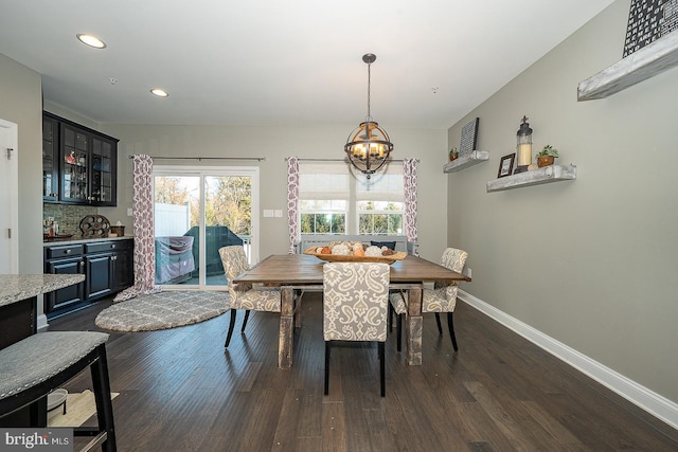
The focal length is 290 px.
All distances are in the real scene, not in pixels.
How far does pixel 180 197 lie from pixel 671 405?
5.63 meters

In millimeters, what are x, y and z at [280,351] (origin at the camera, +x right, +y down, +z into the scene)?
(-463, 993, 2312)

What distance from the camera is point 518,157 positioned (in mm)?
2879

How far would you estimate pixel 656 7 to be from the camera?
68.1 inches

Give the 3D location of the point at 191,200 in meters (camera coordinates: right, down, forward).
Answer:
(-2.40, -0.41, 4.76)

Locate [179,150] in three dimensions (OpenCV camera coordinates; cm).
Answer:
(-256, -121, 472)

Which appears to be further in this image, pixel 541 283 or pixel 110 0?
pixel 541 283

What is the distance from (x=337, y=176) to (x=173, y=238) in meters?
2.85

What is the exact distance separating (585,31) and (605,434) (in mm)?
2774

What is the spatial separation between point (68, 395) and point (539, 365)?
341 cm

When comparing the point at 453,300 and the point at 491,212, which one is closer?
the point at 453,300

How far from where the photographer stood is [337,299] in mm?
1942

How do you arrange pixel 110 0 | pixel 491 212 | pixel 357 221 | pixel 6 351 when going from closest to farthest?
pixel 6 351
pixel 110 0
pixel 491 212
pixel 357 221

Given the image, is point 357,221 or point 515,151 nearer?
point 515,151

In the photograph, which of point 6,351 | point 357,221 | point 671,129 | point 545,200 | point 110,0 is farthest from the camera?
point 357,221

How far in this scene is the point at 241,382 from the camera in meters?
2.10

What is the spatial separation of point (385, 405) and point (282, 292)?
1.06 metres

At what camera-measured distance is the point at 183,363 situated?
7.74 ft

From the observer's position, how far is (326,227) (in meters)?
4.82

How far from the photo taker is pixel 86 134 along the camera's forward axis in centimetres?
407

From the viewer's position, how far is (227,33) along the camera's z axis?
7.93 ft

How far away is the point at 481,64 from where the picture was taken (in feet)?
9.41

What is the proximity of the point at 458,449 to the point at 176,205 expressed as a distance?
15.8ft
